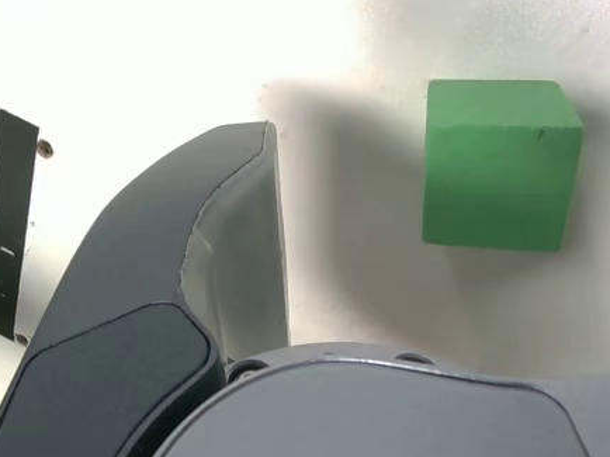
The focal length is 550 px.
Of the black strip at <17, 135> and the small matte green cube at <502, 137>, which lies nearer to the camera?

the small matte green cube

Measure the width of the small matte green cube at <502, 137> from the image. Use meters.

0.040 m

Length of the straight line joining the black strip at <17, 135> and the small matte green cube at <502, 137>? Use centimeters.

20.0 cm

